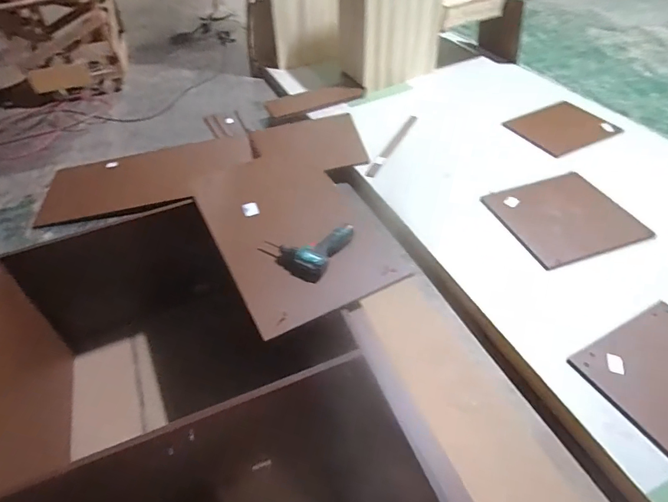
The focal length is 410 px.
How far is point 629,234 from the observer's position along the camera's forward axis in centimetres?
182.9

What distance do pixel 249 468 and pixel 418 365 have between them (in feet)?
2.621

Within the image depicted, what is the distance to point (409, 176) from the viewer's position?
219.7 cm

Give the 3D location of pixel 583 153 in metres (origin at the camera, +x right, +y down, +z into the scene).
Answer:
(1.342, -0.530, 2.326)

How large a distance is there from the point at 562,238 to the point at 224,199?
1.447m

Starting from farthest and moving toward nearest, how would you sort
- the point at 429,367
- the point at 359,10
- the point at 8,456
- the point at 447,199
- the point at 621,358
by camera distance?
the point at 359,10, the point at 447,199, the point at 429,367, the point at 621,358, the point at 8,456

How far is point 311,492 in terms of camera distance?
137.5 centimetres

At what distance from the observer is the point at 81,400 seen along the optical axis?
1485mm

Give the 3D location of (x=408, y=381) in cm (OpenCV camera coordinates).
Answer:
(31.3, 55.4, 176.8)

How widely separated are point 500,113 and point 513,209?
876 millimetres

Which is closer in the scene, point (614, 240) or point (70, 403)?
point (70, 403)

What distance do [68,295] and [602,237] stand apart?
2165 mm

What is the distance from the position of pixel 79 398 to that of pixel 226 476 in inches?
26.02

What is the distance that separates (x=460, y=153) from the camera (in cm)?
231.5

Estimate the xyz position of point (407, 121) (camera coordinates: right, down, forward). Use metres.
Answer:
(0.438, -0.790, 2.534)

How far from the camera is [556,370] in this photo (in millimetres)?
1496

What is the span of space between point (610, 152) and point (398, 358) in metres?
1.627

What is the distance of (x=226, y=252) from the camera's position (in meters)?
1.343

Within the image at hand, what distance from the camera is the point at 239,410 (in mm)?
1375

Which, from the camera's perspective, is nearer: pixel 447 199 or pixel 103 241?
pixel 103 241

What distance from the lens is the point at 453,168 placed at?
87.40 inches

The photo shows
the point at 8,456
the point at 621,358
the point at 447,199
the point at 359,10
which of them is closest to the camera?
the point at 8,456

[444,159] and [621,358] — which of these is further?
[444,159]
